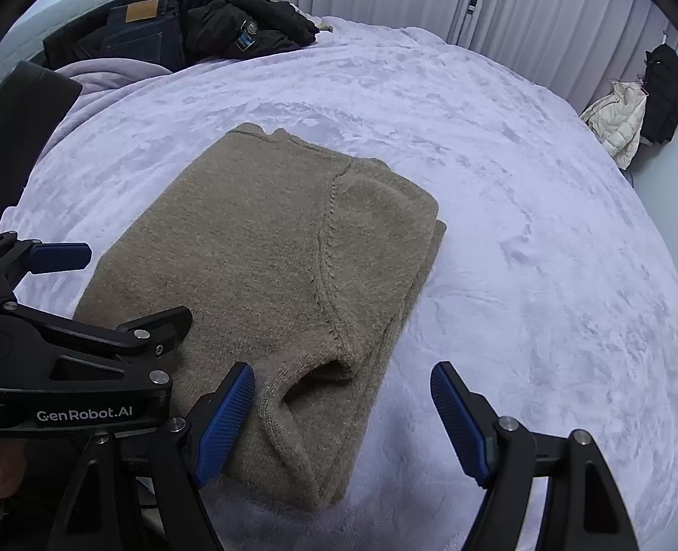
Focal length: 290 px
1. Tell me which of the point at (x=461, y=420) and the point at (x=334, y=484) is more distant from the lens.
My answer is the point at (x=334, y=484).
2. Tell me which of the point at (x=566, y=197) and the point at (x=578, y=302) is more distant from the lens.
My answer is the point at (x=566, y=197).
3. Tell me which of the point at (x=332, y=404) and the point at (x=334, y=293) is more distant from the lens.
My answer is the point at (x=334, y=293).
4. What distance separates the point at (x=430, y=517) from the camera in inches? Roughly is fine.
Looks like 4 in.
